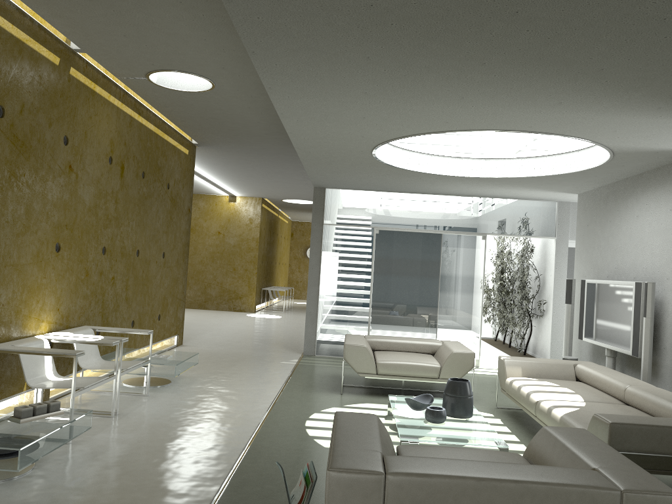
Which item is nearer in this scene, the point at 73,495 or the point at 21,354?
the point at 73,495

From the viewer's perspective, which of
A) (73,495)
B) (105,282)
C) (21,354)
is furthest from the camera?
(105,282)

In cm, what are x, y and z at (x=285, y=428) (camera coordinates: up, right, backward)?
(-153, -44, -505)

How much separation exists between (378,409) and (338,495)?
3.58 meters

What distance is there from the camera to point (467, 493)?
242 centimetres

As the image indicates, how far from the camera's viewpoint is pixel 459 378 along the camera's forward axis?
17.0 feet

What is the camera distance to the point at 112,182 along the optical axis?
6.51 m

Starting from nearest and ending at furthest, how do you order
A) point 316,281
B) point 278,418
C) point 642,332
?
point 278,418
point 642,332
point 316,281

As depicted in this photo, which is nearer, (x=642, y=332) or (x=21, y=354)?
(x=21, y=354)

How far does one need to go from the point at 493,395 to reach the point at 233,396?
313 cm

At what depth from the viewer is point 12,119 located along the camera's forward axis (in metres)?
4.58

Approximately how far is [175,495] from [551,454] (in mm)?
2175

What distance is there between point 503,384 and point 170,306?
16.8 feet

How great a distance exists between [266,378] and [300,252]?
17362 mm

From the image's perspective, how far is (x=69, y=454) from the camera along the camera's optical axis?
408cm

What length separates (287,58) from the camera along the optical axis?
3.61 m

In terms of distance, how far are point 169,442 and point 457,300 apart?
578cm

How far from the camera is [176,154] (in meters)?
8.69

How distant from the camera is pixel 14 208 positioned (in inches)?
184

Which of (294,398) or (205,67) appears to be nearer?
(205,67)

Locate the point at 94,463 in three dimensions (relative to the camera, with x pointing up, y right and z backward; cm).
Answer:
(-143, -163, -393)

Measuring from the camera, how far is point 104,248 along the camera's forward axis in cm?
645

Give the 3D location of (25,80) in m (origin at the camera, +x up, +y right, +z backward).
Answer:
(1.40, -2.52, -4.73)
